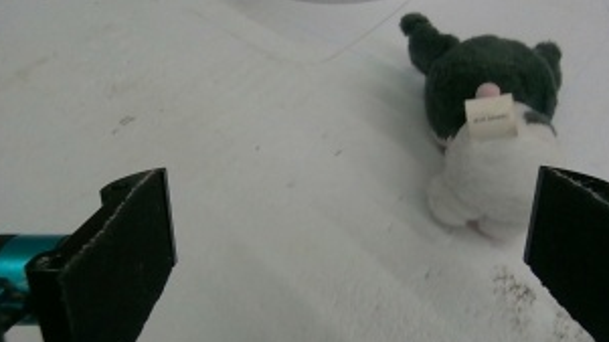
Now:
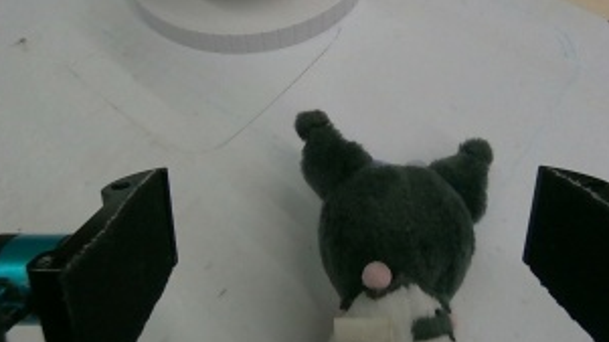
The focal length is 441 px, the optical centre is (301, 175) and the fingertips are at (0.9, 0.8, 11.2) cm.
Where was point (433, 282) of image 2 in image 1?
[531, 102]
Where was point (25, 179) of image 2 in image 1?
[163, 78]
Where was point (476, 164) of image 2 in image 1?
[550, 55]
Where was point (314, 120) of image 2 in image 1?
[417, 17]
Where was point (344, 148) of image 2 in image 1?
[443, 37]
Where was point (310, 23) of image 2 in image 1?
out of view
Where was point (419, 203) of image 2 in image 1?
[516, 51]
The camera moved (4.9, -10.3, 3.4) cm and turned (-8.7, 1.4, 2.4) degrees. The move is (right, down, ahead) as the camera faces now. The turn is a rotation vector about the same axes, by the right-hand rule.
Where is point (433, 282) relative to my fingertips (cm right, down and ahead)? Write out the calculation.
Same point in image 1: (531, 102)
Lens distortion: small
With the camera's turn undone = (531, 102) rotated by (8.7, -1.4, -2.4) degrees = (521, 22)
Parallax in y = 22 − 282 = -260 px
Pixels from centre = 22 − 175 = -153 px
Depth = (focal length × move down − pixels from centre × move ahead) / parallax = (441 × (-10.3) − (-153) × 3.4) / (-260) = (-4542.3 − (-520.2)) / (-260) = -4022.1 / (-260) = 15.5 cm
Right of the camera = (x − centre x) × depth / focal length = (433 − 301) × 15.5 / 441 = 4.6 cm
Down from the camera = (y − centre y) × depth / focal length = (282 − 175) × 15.5 / 441 = 3.8 cm
From the fingertips = (right, down, depth) − fingertips = (4.6, 3.8, 15.5) − (0.9, 0.8, 11.2) = (3.7, 3.0, 4.3) cm
Is that point where the fingertips would close? no
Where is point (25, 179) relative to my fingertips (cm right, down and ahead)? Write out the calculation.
Same point in image 1: (163, 78)
Lens distortion: small
With the camera's turn undone = (163, 78) rotated by (8.7, -1.4, -2.4) degrees = (139, 10)
Parallax in y = 10 − 179 = -169 px
Pixels from centre = 10 − 175 = -165 px
Depth = (focal length × move down − pixels from centre × move ahead) / parallax = (441 × (-10.3) − (-165) × 3.4) / (-169) = (-4542.3 − (-561)) / (-169) = -3981.3 / (-169) = 23.6 cm
Right of the camera ≈ -15.0 cm
Down from the camera ≈ 0.2 cm
From the fingertips = (right, down, depth) − fingertips = (-15.0, 0.2, 23.6) − (0.9, 0.8, 11.2) = (-15.9, -0.6, 12.4) cm
Is that point where the fingertips would close? no
